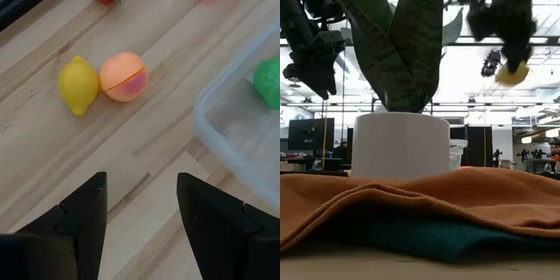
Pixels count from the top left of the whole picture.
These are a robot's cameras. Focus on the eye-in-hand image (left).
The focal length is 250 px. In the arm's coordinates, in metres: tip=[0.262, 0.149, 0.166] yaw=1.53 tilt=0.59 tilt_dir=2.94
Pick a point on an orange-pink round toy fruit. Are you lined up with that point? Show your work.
Orange-pink round toy fruit: pixel (124, 75)
Where the gripper would land: (114, 195)
Error right in the picture: about 0.006 m
Error up in the picture: about 0.118 m
Picture right, in the arm's axes = (cos(yaw), sin(yaw)) = (cos(1.53), sin(1.53)) = (0.041, 0.999)
Picture up, in the arm's axes = (-sin(yaw), cos(yaw)) = (-0.999, 0.041)
Move = error right * picture right + error up * picture up = 0.006 * (0.041, 0.999) + 0.118 * (-0.999, 0.041) = (-0.118, 0.011) m
New position = tip + move = (0.262, 0.149) + (-0.118, 0.011) = (0.144, 0.160) m
Length of the move = sqrt((-0.118)^2 + 0.011^2) = 0.119 m
Lined up (within 0.02 m)? 0.119 >= 0.02, so no
